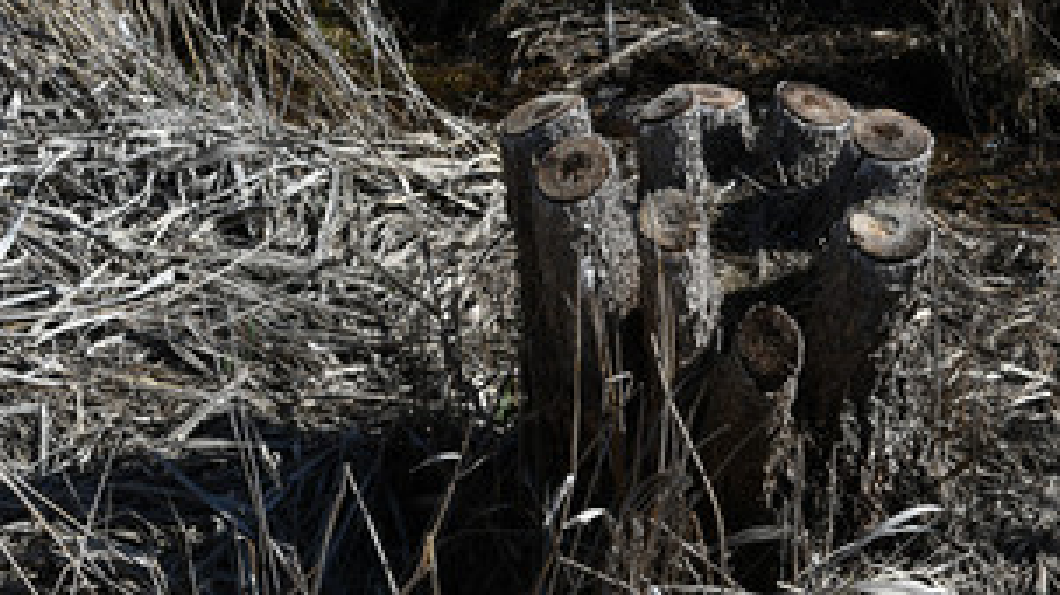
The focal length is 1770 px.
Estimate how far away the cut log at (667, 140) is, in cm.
198.7
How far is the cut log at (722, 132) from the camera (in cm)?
216.6
